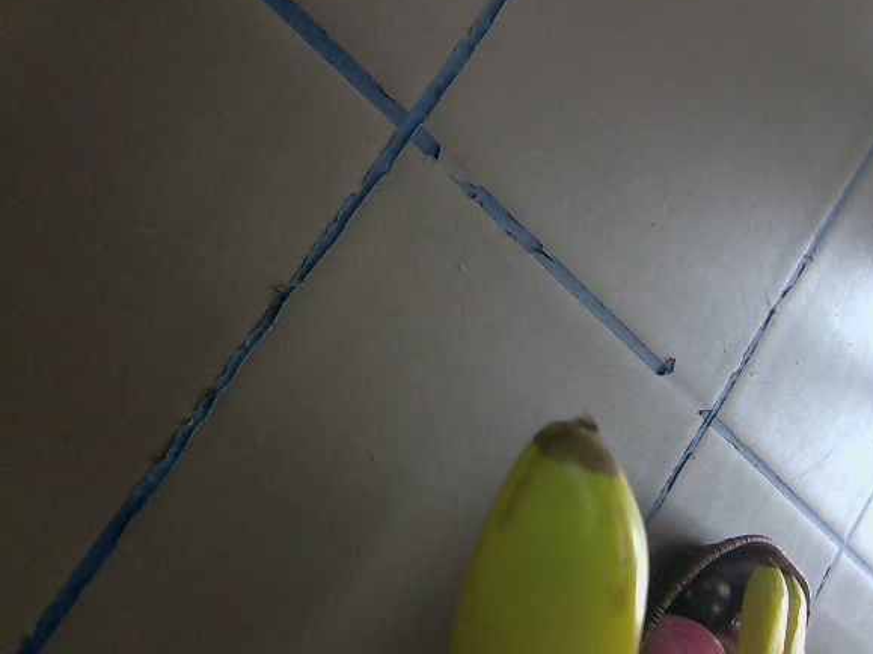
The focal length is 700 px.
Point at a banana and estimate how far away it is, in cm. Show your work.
Pixel: (765, 597)
Opposite edges: (742, 608), (787, 613)
Apparent span = sqrt((787 - 742)**2 + (613 - 608)**2) = 45 px
True span ~ 3.6 cm
Distance from the camera = focal length * true span / apparent span = 700 * 3.6 / 45 = 56.0 cm
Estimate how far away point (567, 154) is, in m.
0.446
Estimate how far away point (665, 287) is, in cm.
53.5
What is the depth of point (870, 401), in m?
0.797
